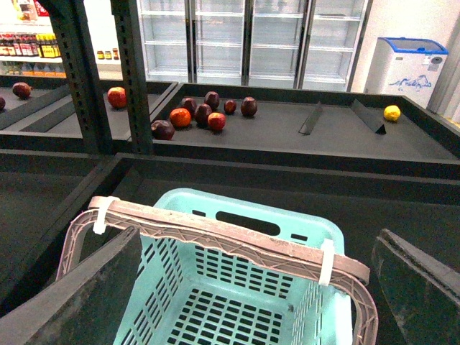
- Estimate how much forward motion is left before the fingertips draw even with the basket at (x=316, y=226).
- about 24.6 cm
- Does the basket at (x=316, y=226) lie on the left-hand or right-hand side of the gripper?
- right
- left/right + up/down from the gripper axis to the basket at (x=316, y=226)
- right by 11.8 cm; down by 20.4 cm
